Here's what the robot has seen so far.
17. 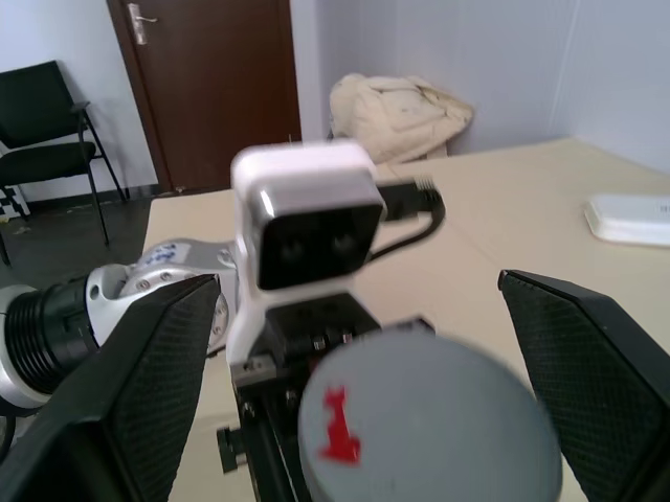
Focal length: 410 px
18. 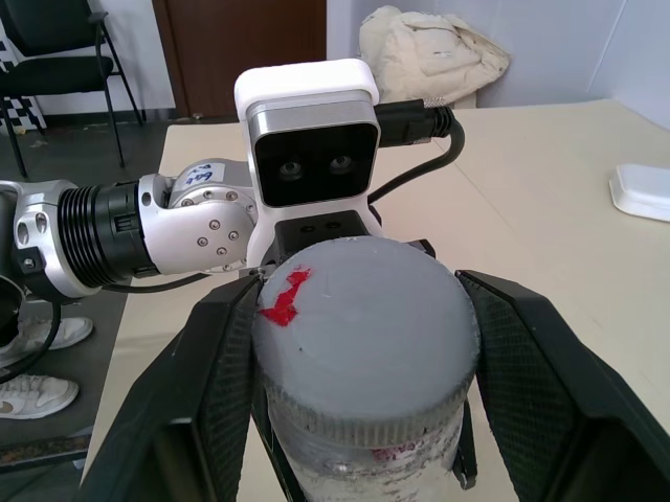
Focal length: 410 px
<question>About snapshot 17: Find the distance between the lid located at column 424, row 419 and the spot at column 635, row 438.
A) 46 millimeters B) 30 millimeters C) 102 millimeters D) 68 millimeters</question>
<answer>B)</answer>
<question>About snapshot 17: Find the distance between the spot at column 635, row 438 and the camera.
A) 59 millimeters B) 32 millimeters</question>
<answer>A)</answer>
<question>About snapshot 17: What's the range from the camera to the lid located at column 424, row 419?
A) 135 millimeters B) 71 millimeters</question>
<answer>B)</answer>
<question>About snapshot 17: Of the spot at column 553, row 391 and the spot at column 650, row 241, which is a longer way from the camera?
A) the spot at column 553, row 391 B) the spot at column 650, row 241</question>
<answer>B)</answer>
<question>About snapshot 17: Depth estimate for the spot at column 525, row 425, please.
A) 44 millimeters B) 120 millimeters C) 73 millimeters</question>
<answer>C)</answer>
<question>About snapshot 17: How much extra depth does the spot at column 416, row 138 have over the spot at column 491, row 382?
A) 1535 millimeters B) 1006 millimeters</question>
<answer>B)</answer>
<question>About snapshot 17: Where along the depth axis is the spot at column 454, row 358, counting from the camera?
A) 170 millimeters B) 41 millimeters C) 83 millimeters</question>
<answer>C)</answer>
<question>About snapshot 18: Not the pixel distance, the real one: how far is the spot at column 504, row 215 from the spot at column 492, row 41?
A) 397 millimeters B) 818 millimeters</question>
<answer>B)</answer>
